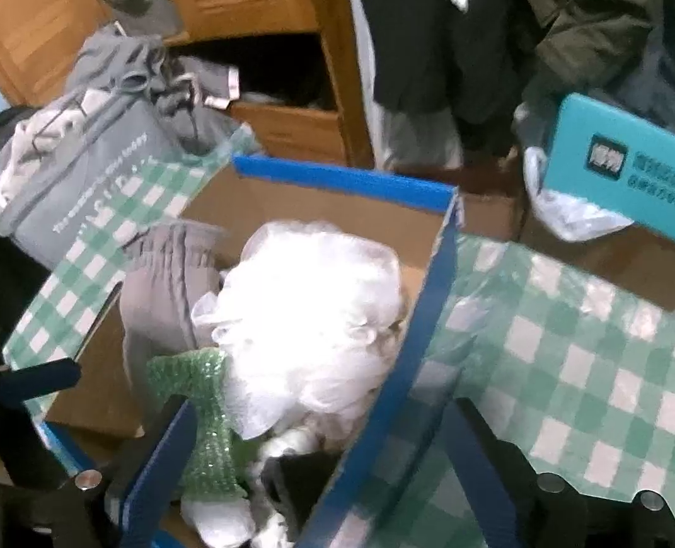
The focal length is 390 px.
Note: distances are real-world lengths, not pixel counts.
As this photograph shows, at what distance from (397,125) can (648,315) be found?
0.58 m

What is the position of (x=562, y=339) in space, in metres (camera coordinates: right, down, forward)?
(0.198, 0.053, 0.297)

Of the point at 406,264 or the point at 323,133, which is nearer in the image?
the point at 406,264

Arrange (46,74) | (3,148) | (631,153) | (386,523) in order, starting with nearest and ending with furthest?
(386,523) → (631,153) → (3,148) → (46,74)

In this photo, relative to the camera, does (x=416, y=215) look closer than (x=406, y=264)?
Yes

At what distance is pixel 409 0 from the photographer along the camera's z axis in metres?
0.43

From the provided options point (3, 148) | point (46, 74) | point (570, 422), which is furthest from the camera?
point (46, 74)

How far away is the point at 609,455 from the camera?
9.44 inches

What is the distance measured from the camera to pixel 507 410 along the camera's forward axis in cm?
27.4

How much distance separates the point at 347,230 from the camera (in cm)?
37.1

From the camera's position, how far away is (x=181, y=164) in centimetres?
56.0

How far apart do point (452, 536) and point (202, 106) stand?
1.06 m

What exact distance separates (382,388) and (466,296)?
0.17 m

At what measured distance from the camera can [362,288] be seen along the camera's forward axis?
23.9 cm

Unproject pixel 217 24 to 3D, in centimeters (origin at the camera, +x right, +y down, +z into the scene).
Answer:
(-25.7, -56.6, 71.2)

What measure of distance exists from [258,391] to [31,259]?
2.164 feet

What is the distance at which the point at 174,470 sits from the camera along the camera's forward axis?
0.280 feet

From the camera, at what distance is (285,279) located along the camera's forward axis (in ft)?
0.79

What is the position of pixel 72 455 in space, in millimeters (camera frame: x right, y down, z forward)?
(-190, 127, 209)

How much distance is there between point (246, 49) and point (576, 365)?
1088 mm

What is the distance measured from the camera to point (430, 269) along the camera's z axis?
0.24 metres

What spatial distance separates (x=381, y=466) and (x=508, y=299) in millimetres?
177

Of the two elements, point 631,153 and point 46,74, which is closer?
point 631,153
